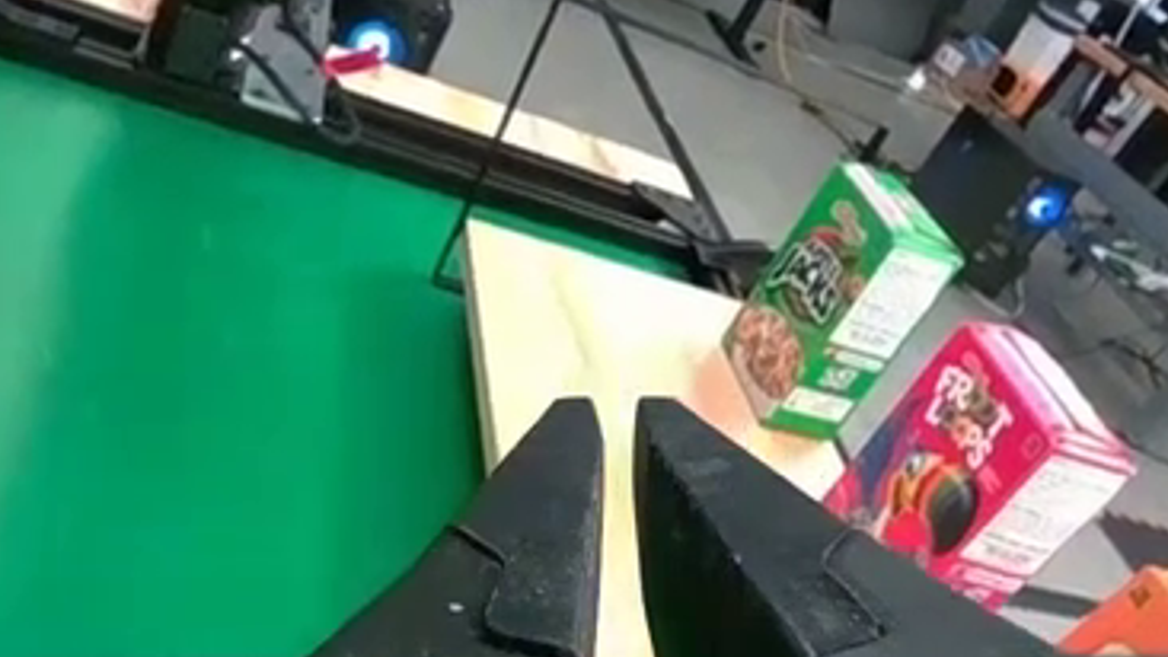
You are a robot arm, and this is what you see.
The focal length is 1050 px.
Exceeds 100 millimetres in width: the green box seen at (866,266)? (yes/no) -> No.
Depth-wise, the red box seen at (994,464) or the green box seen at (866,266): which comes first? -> The red box.
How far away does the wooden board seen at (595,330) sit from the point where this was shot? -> Approximately 536 millimetres.
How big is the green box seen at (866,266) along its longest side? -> Approximately 131 millimetres.
